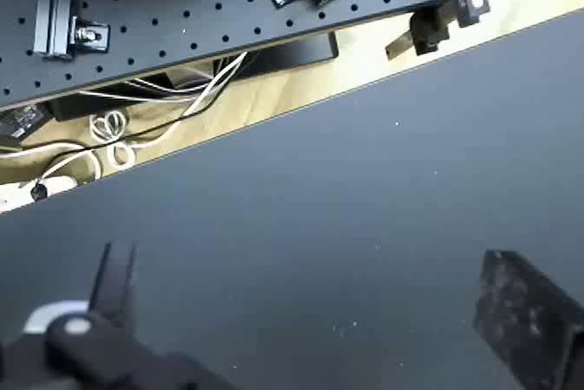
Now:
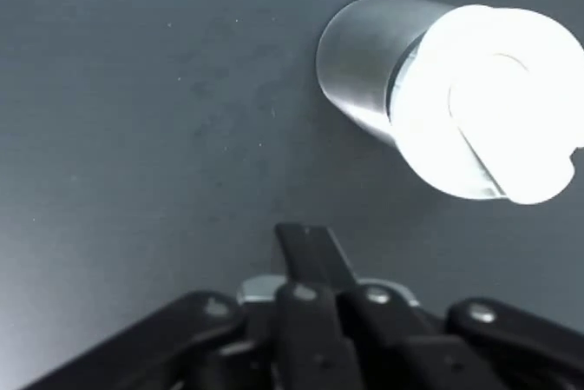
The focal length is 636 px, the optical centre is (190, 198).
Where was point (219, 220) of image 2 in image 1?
out of view
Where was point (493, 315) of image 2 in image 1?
on the gripper
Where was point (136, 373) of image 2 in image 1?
on the gripper
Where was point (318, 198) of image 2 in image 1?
out of view
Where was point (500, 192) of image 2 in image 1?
out of view
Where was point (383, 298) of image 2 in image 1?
on the gripper
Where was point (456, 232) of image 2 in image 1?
out of view
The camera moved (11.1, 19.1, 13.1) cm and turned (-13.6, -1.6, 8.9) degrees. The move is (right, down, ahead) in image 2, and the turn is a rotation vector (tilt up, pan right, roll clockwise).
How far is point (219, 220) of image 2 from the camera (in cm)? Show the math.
Same point in image 1: out of view, so can't triangulate
Estimated depth ≈ 56.4 cm
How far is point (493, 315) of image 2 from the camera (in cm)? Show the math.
Same point in image 1: it moves with the camera, so can't triangulate
Estimated depth ≈ 11.9 cm
